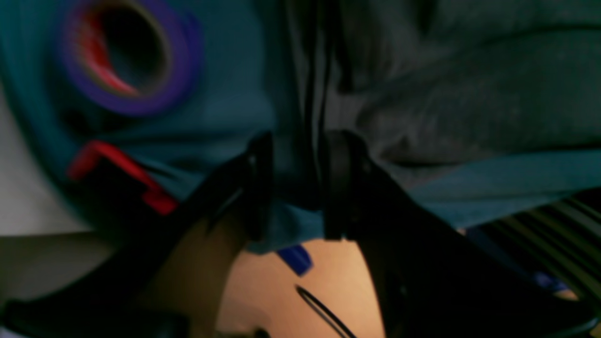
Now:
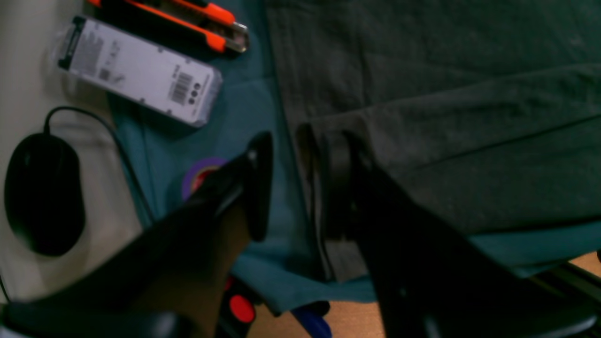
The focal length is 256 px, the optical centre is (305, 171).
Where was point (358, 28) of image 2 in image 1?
out of view
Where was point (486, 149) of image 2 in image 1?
[583, 27]
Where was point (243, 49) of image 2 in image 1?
out of view
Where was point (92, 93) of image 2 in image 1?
out of view
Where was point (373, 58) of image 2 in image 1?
out of view
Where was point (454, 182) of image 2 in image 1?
[522, 78]
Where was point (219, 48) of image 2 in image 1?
out of view
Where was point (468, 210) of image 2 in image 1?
[528, 121]
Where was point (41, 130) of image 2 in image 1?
out of view
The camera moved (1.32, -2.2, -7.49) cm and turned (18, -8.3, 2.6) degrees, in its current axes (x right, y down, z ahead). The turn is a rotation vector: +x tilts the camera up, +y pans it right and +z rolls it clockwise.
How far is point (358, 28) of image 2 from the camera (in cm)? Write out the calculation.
In image 1: out of view, so can't triangulate
Estimated depth ≈ 19.7 cm
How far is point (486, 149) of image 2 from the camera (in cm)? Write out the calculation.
In image 1: (583, 27)
Lens distortion: too large to triangulate
Estimated depth ≈ 19.2 cm
